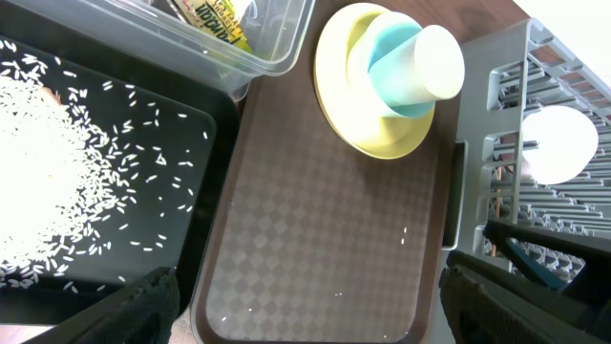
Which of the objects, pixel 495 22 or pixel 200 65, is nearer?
pixel 200 65

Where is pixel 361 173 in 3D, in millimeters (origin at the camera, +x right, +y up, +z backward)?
(62, -1, -368)

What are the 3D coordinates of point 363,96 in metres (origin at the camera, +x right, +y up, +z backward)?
(0.062, 0.088, -0.355)

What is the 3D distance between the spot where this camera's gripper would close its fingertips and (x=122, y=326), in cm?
4.9

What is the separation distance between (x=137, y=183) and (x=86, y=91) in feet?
0.266

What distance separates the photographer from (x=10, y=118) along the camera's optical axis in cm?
21.7

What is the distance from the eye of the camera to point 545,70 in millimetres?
456

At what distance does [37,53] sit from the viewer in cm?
22.6

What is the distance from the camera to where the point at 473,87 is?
17.48 inches

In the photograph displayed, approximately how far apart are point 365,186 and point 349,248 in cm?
7.5

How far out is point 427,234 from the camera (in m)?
0.417

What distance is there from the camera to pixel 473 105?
435 mm

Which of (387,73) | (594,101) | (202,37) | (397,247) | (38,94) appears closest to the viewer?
(202,37)

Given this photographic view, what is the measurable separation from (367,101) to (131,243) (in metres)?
0.274

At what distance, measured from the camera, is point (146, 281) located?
0.083m

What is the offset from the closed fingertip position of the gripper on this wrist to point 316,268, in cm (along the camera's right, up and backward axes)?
(0.9, -6.9, -23.7)

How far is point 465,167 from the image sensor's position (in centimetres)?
41.7

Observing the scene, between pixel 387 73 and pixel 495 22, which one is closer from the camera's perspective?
pixel 387 73

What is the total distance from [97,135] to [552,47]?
54.1 centimetres

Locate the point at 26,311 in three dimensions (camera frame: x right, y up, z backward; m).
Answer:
(-0.192, -0.095, -0.209)

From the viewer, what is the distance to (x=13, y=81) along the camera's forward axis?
21.9 centimetres

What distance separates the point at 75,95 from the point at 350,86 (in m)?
0.262

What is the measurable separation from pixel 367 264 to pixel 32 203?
1.035 feet

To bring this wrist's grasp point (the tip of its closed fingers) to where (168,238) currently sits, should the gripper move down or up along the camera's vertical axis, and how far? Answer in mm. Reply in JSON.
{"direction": "down", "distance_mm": 22}

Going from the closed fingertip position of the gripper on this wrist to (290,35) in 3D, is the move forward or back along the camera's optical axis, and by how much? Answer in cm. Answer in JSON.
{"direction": "forward", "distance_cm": 12.5}

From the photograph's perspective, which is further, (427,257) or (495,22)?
(495,22)

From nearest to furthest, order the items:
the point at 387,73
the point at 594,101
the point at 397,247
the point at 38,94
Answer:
the point at 38,94 → the point at 387,73 → the point at 397,247 → the point at 594,101
